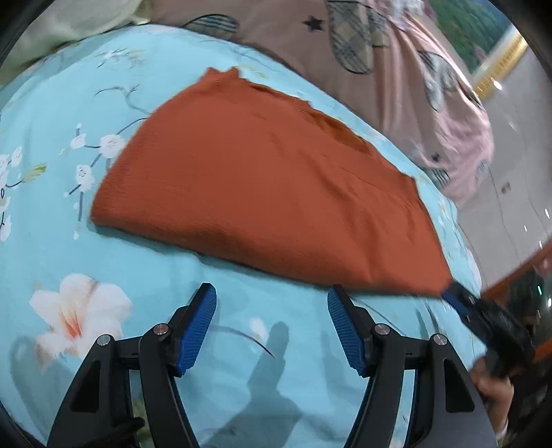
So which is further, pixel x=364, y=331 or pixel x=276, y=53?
Pixel x=276, y=53 is the farther one.
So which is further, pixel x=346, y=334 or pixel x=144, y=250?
Pixel x=144, y=250 is the farther one.
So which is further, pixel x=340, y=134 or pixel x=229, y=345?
Pixel x=340, y=134 is the farther one.
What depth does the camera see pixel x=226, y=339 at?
0.114 meters, roughly.
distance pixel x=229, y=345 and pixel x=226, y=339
They're about 0.004 meters apart.
